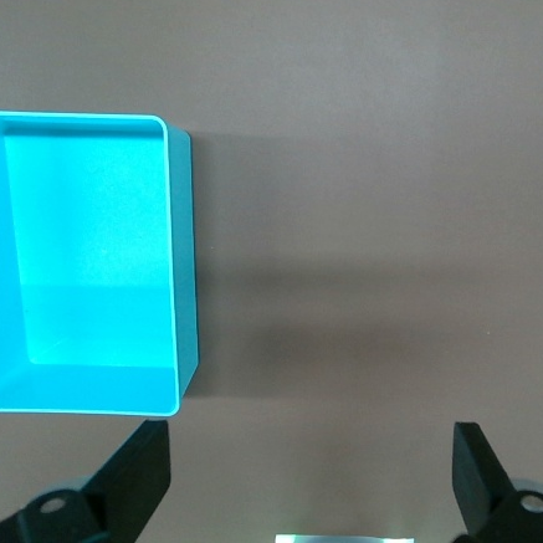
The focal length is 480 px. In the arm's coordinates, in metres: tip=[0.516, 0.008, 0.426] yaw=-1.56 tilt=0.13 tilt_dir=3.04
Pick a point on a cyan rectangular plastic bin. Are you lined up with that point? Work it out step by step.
Cyan rectangular plastic bin: pixel (185, 257)
Spot straight below the gripper: (341, 225)
Gap right in the image ≈ -0.174 m
Gap up in the image ≈ -0.026 m
Image right, in the arm's axes = (cos(yaw), sin(yaw)) = (cos(-1.56), sin(-1.56)) = (0.011, -1.000)
Image up, in the arm's axes = (-sin(yaw), cos(yaw)) = (1.000, 0.011)
Move = gap right * image right + gap up * image up = -0.174 * (0.011, -1.000) + (-0.026) * (1.000, 0.011) = (-0.028, 0.174) m
New position = tip + move = (0.516, 0.008) + (-0.028, 0.174) = (0.488, 0.182) m
Distance to move = sqrt((-0.028)^2 + 0.174^2) = 0.176 m
Lined up (within 0.02 m)? 0.176 >= 0.02, so no
